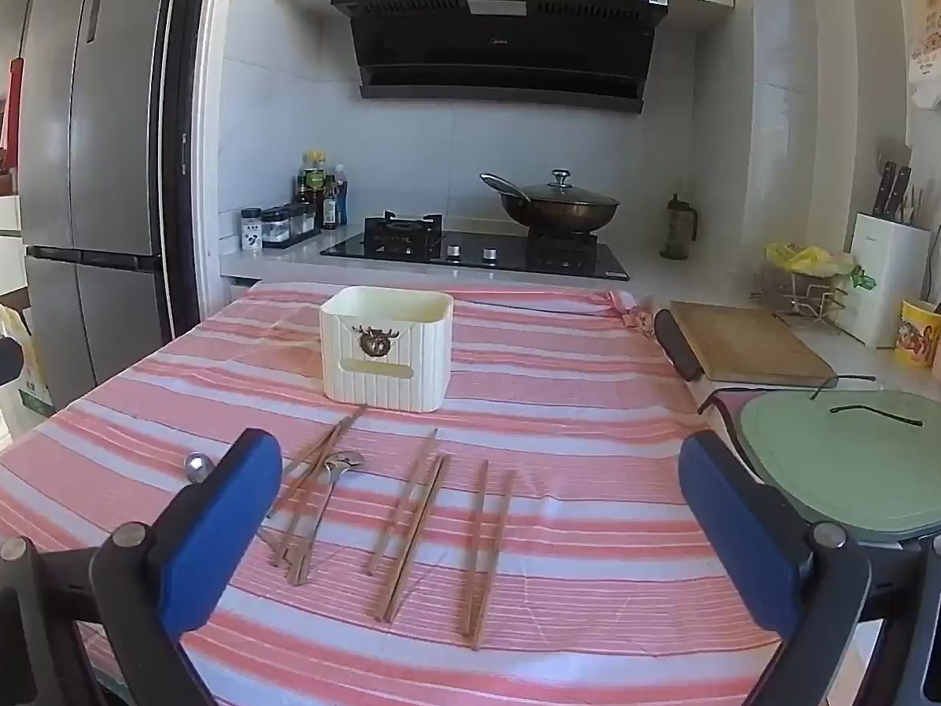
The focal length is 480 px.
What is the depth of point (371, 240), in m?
1.273
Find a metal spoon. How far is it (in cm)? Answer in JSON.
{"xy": [339, 463], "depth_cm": 47.0}
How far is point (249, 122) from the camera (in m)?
1.146
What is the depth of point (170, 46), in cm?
88.6
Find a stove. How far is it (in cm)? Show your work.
Position in the image: (392, 238)
Edge pixels: (360, 234), (613, 255)
Size in pixels = sqrt((613 - 360)**2 + (255 - 234)**2) = 254 px
Physical size ~ 70.0 cm
Depth = focal length * physical size / size in pixels = 480 * 70.0 / 254 = 132.3 cm
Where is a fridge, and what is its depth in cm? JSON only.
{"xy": [90, 207], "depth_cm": 105.8}
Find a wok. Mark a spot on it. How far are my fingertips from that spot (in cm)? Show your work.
Where the fingertips would meet: at (481, 420), depth ~ 12.9 cm
Wok: at (554, 207), depth ~ 113.8 cm
Forward = object depth - fingertip depth = 113.8 - 12.9 = 100.9 cm
Right of the fingertips ~ 18.2 cm
Down from the fingertips ~ -22.8 cm
Distance = sqrt(forward**2 + right**2 + down**2) = sqrt(100.9**2 + 18.2**2 + (-22.8)**2) = 105.0 cm
